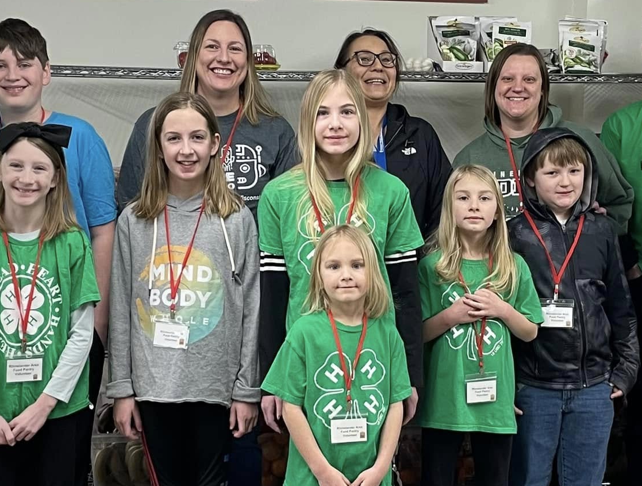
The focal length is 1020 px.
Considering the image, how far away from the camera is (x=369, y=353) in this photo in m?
2.39

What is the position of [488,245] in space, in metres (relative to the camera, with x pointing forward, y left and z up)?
(2.71, -0.45, -0.01)

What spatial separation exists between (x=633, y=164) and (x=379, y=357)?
1354 mm

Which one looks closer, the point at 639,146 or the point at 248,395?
the point at 248,395

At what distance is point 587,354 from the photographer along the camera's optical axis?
279cm

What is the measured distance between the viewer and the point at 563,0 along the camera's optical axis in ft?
13.5

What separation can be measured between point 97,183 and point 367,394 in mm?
970

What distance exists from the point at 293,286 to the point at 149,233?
388 mm

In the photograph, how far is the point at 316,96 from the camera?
2531mm

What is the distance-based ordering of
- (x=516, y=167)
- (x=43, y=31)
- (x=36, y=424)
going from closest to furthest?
1. (x=36, y=424)
2. (x=516, y=167)
3. (x=43, y=31)

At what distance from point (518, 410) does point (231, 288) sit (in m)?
0.87

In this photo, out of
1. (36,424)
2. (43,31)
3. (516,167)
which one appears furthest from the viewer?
(43,31)

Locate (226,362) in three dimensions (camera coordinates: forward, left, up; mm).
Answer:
(2565, 237, -299)

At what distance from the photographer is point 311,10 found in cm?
404

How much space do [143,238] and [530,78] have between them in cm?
122

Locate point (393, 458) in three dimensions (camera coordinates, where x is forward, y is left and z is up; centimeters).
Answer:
(256, -19, -55)

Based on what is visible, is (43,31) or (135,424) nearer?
(135,424)

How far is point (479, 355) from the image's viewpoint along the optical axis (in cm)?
265

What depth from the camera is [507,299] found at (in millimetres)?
2691

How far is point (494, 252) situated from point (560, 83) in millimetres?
1553

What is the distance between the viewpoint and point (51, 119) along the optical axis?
2827 mm

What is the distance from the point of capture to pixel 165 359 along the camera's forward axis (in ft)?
8.36
